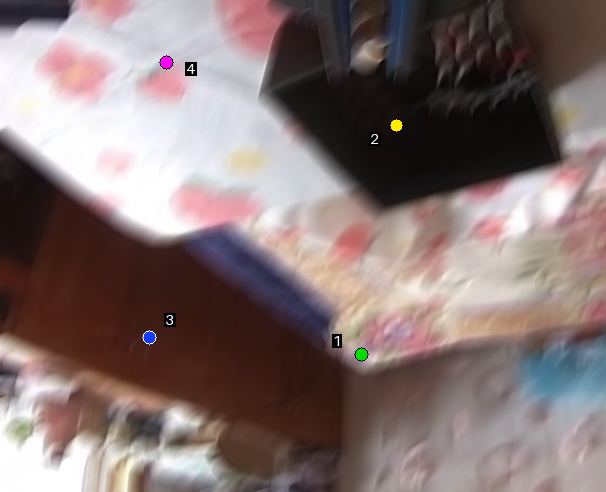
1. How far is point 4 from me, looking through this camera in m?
0.33m
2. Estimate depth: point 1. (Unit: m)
1.49m
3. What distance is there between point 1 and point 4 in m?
1.25m
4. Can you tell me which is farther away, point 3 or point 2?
point 3
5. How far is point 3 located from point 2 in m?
1.39m
